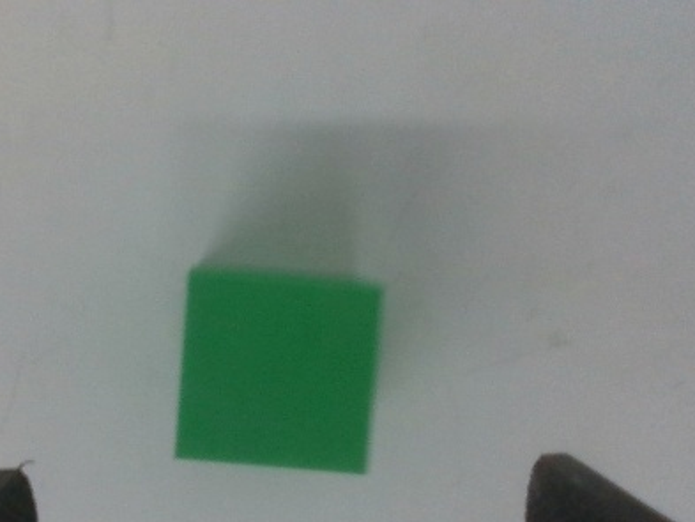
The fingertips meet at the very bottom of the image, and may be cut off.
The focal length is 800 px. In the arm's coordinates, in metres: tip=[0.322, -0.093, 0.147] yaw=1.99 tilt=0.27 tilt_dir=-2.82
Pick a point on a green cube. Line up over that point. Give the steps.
Green cube: pixel (280, 326)
Going straight down, the gripper lands at: (268, 399)
Offset right in the picture ≈ 0.005 m
Offset up in the picture ≈ 0.018 m
Picture right, in the arm's axes = (cos(yaw), sin(yaw)) = (cos(1.99), sin(1.99)) = (-0.407, 0.913)
Picture up, in the arm's axes = (-sin(yaw), cos(yaw)) = (-0.913, -0.407)
Move = offset right × picture right + offset up × picture up = 0.005 × (-0.407, 0.913) + 0.018 × (-0.913, -0.407) = (-0.018, -0.003) m
Target = tip + move = (0.322, -0.093) + (-0.018, -0.003) = (0.304, -0.096) m
Length of the move = √((-0.018)² + (-0.003)²) = 0.018 m
Lined up to begin with (within 0.02 m)? 0.018 < 0.02, so yes
